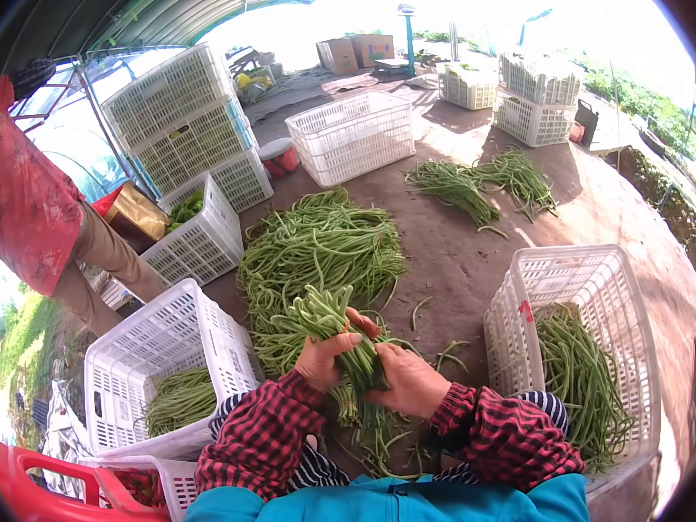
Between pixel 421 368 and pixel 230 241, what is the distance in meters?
0.989

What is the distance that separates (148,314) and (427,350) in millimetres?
892

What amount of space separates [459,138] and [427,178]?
547 millimetres

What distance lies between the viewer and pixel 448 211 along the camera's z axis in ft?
3.600

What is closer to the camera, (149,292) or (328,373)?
(328,373)

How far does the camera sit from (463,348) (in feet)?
2.405

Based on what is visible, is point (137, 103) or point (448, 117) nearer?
point (137, 103)

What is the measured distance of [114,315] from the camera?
2.381 feet

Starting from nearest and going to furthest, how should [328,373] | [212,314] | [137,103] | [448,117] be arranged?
1. [328,373]
2. [212,314]
3. [137,103]
4. [448,117]

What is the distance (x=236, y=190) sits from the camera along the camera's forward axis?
121.8 centimetres

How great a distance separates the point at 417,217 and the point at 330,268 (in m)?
0.503

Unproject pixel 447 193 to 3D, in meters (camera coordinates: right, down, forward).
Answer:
(0.444, -0.299, 1.102)

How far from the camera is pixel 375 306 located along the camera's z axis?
35.77 inches

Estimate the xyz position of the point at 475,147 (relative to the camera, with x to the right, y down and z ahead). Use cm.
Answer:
(75.7, -66.6, 134.4)

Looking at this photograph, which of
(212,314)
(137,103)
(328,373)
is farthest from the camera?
(137,103)

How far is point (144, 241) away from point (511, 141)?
2.210 m

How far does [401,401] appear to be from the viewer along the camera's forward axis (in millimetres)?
286

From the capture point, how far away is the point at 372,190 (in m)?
1.256

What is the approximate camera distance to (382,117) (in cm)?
118.0

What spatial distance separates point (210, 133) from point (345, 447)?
4.566 ft

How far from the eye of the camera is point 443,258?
36.95 inches

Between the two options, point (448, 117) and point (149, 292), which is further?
point (448, 117)

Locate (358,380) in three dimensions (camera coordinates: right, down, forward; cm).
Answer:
(1.6, 16.2, 33.7)
